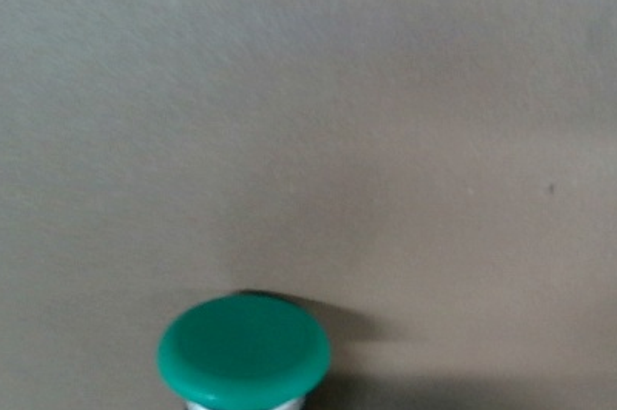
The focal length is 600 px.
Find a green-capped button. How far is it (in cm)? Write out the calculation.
Position in the image: (241, 355)
Endpoints: (163, 377), (323, 331)
Size in the image = sqrt((323 - 163)^2 + (377 - 331)^2) = 166 px
Real size: about 3.7 cm
Depth = focal length * real size / size in the image = 600 * 3.7 / 166 = 13.4 cm
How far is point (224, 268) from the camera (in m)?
0.15
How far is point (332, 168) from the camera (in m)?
0.13
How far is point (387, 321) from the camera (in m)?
0.15
